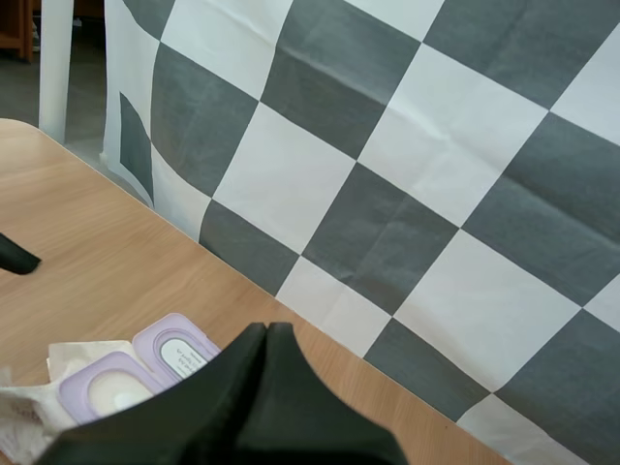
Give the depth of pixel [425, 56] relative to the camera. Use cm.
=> ~41.6 centimeters
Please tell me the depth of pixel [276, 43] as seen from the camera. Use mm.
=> ~464 millimeters
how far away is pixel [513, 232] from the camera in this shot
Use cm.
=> ~43.3 centimeters
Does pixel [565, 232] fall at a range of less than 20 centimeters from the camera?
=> no
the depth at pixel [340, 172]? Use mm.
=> ~501 millimeters
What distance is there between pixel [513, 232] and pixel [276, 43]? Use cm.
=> ~36.7 centimeters
